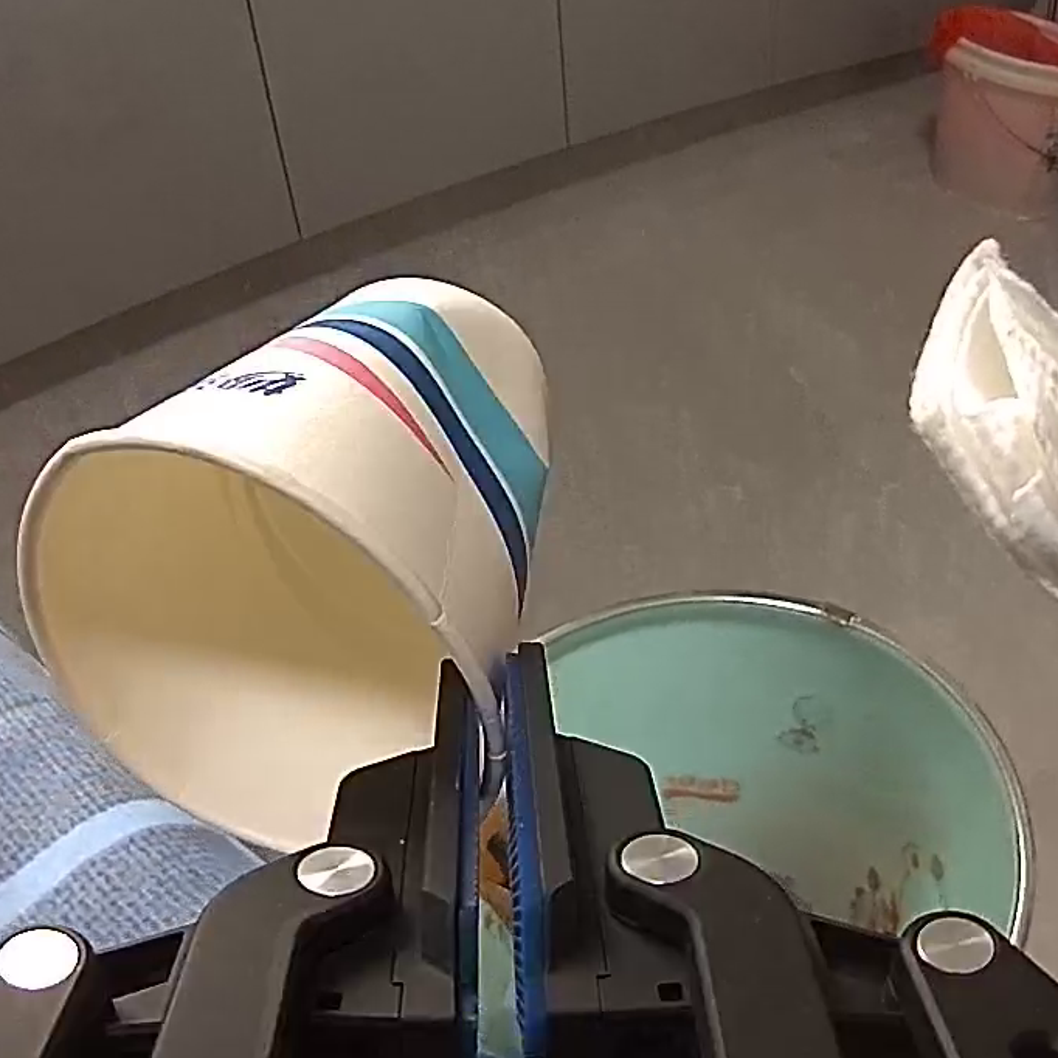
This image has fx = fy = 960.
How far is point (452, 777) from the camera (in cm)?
9.2
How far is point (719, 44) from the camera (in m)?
1.327
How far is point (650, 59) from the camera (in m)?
1.287
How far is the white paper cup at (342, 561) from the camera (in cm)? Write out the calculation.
Actual size ≈ 8.6 cm
Opposite edges: (69, 705), (546, 455)
Apparent size = √((546 − 69)² + (705 − 455)²) = 539 px
Depth = focal length × actual size / apparent size = 960 × 8.6 / 539 = 15.3 cm
